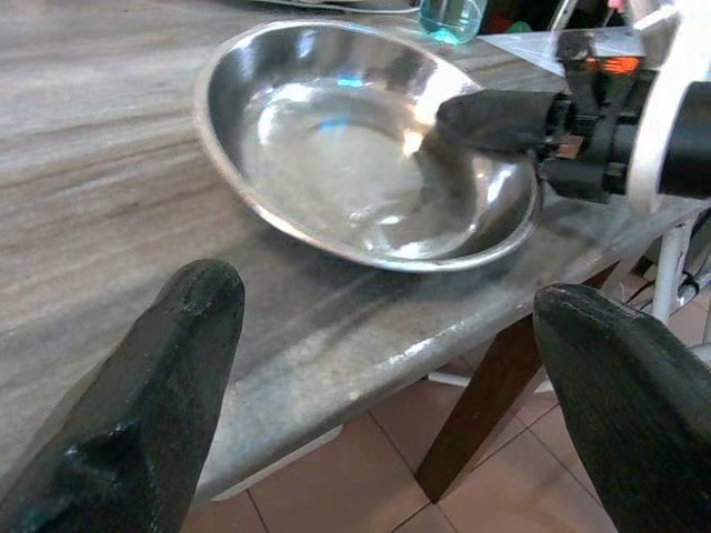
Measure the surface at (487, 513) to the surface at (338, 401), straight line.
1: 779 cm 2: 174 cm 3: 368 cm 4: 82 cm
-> 4
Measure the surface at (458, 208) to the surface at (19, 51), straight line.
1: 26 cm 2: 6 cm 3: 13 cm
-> 1
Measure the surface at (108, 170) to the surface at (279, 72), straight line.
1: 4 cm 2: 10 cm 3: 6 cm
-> 2
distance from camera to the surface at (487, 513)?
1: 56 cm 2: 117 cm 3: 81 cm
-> 3
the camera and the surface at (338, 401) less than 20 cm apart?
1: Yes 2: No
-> 1
